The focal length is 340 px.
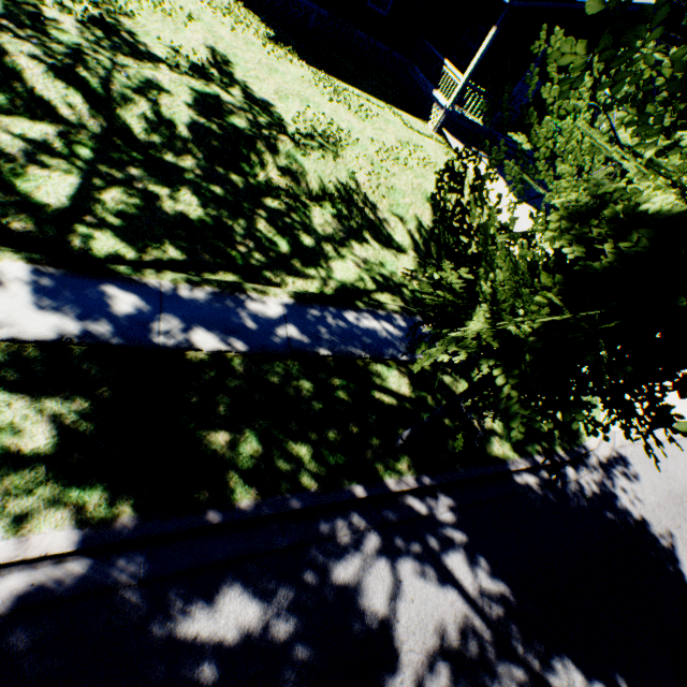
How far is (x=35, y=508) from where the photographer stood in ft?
9.80

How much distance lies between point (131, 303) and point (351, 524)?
4.00m

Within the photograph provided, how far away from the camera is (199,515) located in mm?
3475

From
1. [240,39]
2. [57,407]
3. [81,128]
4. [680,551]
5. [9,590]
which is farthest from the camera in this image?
[240,39]

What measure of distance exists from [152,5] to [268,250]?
8.14m

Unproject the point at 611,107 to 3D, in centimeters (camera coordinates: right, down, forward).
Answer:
(117, -103, 150)

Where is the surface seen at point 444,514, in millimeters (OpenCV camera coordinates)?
(1435, 2422, 4859)

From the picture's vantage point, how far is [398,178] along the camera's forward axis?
9680 millimetres

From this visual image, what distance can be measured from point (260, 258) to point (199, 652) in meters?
5.37

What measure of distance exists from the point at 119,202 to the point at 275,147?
12.5 feet

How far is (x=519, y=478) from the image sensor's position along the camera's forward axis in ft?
19.4

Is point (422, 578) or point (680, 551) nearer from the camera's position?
point (422, 578)

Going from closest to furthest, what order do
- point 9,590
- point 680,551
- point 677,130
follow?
point 677,130, point 9,590, point 680,551

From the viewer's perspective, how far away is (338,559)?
12.8ft

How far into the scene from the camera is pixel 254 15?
1262cm

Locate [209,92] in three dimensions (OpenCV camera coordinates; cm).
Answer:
(-305, -571, 783)

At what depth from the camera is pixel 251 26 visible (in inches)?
453

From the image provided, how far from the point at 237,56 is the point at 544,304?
11.3 m

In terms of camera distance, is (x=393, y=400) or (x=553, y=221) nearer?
(x=553, y=221)

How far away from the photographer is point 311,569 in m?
3.74

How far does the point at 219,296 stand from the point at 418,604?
15.8 feet

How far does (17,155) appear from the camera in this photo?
512 centimetres

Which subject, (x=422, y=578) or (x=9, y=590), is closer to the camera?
(x=9, y=590)
